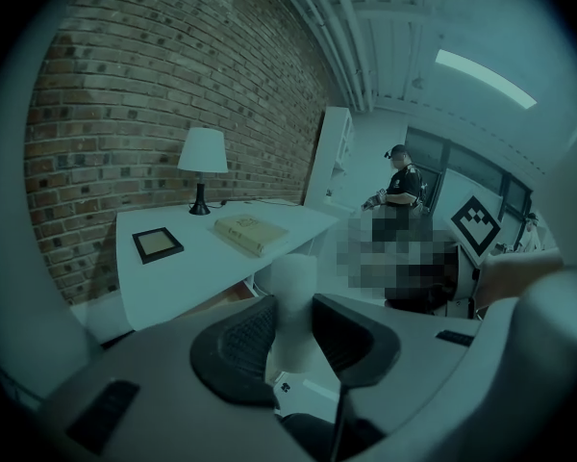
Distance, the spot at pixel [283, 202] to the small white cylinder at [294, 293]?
1.17 m
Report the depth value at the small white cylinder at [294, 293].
0.11 m
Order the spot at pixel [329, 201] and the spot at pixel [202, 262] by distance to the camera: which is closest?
the spot at pixel [202, 262]
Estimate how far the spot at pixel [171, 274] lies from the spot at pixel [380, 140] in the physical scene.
3.17 m
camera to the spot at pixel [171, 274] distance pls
0.26 m
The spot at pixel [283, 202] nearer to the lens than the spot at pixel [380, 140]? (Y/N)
Y
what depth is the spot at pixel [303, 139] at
1.37 m
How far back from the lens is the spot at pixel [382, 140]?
2.10 m
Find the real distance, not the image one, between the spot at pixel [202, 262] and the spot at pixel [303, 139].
1.52 m
